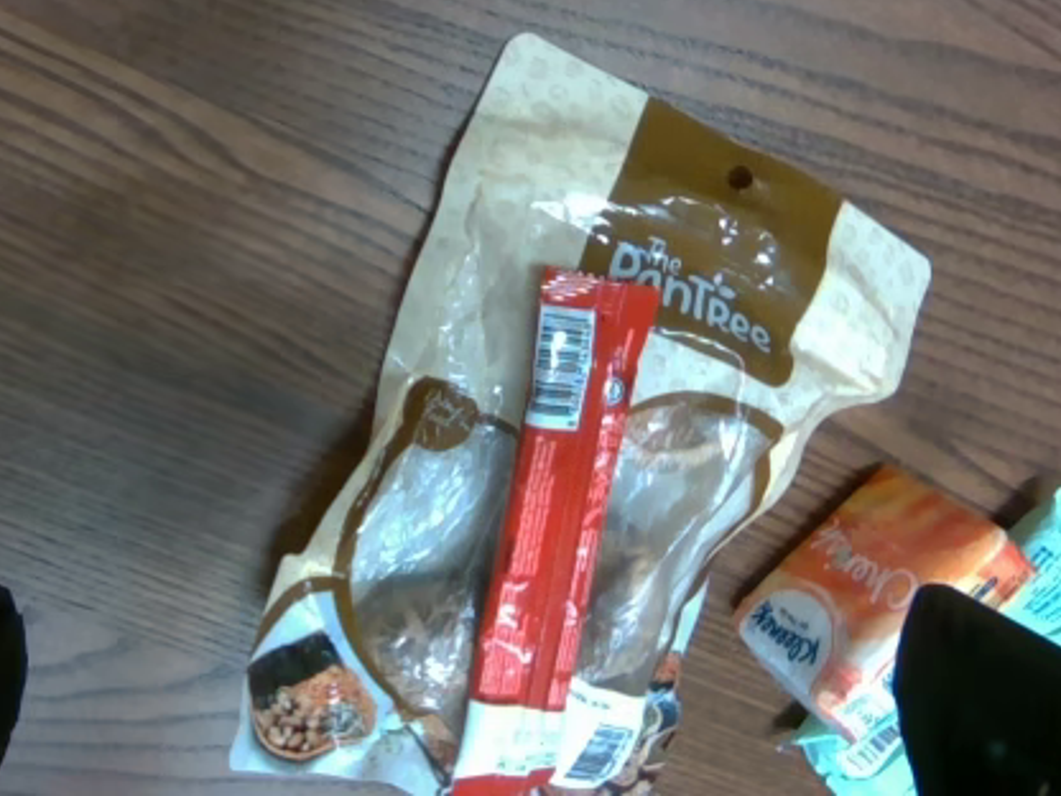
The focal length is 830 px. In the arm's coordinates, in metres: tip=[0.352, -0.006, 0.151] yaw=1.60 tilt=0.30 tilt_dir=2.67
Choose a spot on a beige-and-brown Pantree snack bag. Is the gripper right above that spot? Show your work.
Beige-and-brown Pantree snack bag: pixel (600, 187)
Where the gripper would land: (367, 348)
Error right in the picture ≈ 0.063 m
Error up in the picture ≈ 0.048 m
Picture right, in the arm's axes = (cos(yaw), sin(yaw)) = (cos(1.60), sin(1.60)) = (-0.029, 1.000)
Picture up, in the arm's axes = (-sin(yaw), cos(yaw)) = (-1.000, -0.029)
Move = error right × picture right + error up × picture up = 0.063 × (-0.029, 1.000) + 0.048 × (-1.000, -0.029) = (-0.050, 0.062) m
Target = tip + move = (0.352, -0.006) + (-0.050, 0.062) = (0.302, 0.056) m
Length of the move = √((-0.050)² + 0.062²) = 0.080 m
Lined up (within 0.02 m)? 0.080 ≥ 0.02, so no
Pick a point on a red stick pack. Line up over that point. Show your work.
Red stick pack: pixel (592, 309)
Where the gripper would land: (367, 348)
Error right in the picture ≈ 0.059 m
Error up in the picture ≈ 0.016 m
Picture right, in the arm's axes = (cos(yaw), sin(yaw)) = (cos(1.60), sin(1.60)) = (-0.029, 1.000)
Picture up, in the arm's axes = (-sin(yaw), cos(yaw)) = (-1.000, -0.029)
Move = error right × picture right + error up × picture up = 0.059 × (-0.029, 1.000) + 0.016 × (-1.000, -0.029) = (-0.018, 0.059) m
Target = tip + move = (0.352, -0.006) + (-0.018, 0.059) = (0.334, 0.053) m
Length of the move = √((-0.018)² + 0.059²) = 0.062 m
Lined up before moving (within 0.02 m)? 0.062 ≥ 0.02, so no
